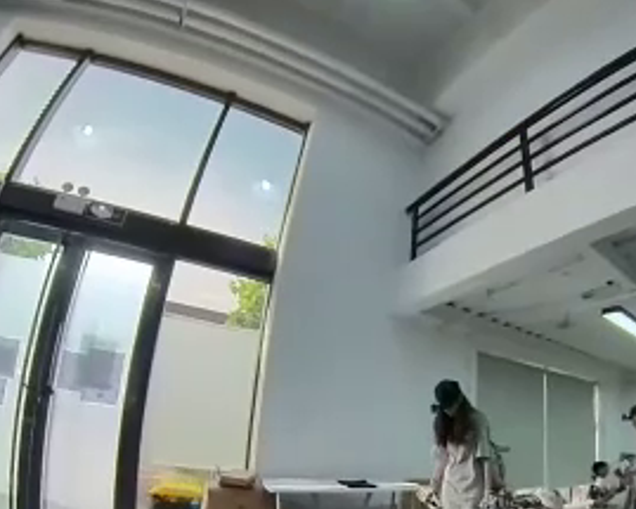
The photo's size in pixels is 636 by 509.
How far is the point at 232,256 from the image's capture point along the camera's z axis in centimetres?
319.8

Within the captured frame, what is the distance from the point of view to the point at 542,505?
107.18 inches

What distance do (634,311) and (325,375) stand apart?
310.1 centimetres

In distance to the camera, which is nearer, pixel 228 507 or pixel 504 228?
pixel 228 507

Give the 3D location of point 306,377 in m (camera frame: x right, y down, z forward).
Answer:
(-0.119, 0.963, 2.774)

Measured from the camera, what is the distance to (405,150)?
13.642 ft

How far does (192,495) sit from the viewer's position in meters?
2.136

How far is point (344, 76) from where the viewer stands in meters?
3.723

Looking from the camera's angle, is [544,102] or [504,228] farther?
[544,102]

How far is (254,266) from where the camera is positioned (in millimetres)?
3228

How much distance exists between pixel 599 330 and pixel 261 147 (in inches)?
165.50

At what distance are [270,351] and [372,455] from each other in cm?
121.6

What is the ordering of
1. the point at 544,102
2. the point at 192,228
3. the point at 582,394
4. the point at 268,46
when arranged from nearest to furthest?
1. the point at 544,102
2. the point at 192,228
3. the point at 268,46
4. the point at 582,394

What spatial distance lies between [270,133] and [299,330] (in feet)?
6.924

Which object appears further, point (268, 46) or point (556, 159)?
point (268, 46)

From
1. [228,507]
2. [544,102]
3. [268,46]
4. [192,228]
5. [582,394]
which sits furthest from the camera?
[582,394]

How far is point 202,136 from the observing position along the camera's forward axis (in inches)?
141.05

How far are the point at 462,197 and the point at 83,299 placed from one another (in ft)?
10.644

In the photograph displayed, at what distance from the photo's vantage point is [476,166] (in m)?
3.074

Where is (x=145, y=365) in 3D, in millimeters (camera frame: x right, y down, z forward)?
(-1343, 775, 2644)

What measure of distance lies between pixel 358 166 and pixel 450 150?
38.23 inches

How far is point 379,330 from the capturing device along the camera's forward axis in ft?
10.383

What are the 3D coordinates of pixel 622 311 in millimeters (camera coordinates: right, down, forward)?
(2390, 323, 2181)
